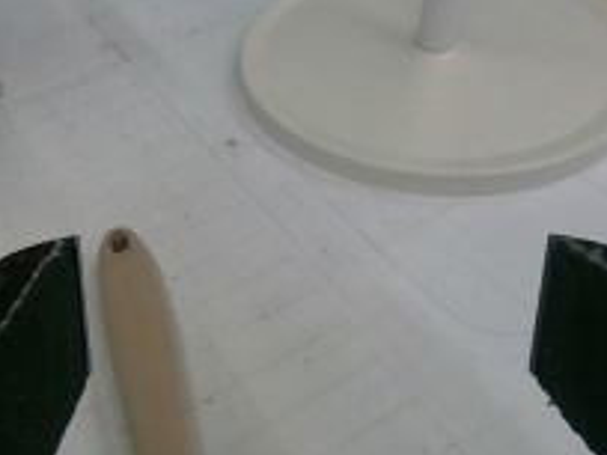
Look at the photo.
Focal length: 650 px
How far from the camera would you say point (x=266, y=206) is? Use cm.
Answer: Maybe 28.7 centimeters.
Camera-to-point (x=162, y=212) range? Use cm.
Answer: Somewhere near 28.7 centimeters.
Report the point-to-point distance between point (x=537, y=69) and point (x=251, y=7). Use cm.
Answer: They're about 18.0 centimeters apart.
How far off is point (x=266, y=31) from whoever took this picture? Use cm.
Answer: Depth: 37.1 centimeters.
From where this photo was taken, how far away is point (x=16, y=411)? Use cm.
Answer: Approximately 7.4 centimeters.
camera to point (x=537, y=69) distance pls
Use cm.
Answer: 33.1 centimeters.
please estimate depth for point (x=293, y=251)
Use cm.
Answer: I'd say 26.9 centimeters.
